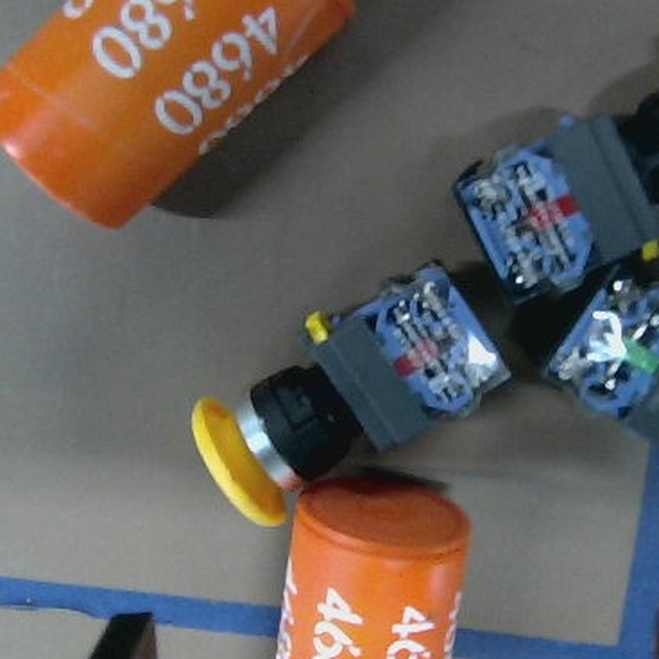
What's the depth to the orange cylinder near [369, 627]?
19.7 cm
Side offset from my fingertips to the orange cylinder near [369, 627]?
left by 0.7 cm
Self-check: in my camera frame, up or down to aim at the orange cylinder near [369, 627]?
down
